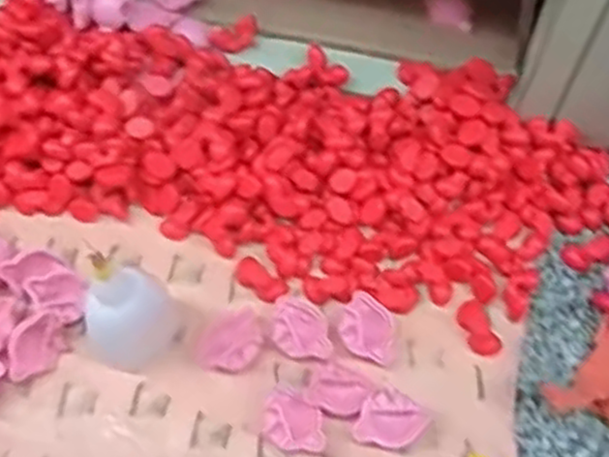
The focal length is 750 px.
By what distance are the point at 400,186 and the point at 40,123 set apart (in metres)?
0.21

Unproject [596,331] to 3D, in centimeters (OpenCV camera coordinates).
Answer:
(16.0, 5.6, 41.1)

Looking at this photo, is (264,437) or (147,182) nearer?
(264,437)

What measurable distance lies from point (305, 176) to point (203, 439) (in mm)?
153

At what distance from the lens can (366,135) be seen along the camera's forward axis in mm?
443

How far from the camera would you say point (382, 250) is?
422mm

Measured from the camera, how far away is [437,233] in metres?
0.42

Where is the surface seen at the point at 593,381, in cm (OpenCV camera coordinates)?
(14.8, 7.8, 38.4)

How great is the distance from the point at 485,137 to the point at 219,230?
159 millimetres

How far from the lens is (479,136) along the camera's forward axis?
427mm

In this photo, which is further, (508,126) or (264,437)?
(508,126)

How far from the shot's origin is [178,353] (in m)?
0.40

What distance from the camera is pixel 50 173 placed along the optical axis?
0.43 m

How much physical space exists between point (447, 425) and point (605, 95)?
20.1 cm

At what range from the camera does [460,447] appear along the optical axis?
0.38m

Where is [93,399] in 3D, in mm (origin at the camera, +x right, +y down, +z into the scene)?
(-110, 89, 393)

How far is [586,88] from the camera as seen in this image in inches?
16.42

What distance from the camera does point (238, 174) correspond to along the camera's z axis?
1.381 ft

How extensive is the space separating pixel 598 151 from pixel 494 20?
108 mm

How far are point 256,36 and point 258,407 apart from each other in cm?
23.4
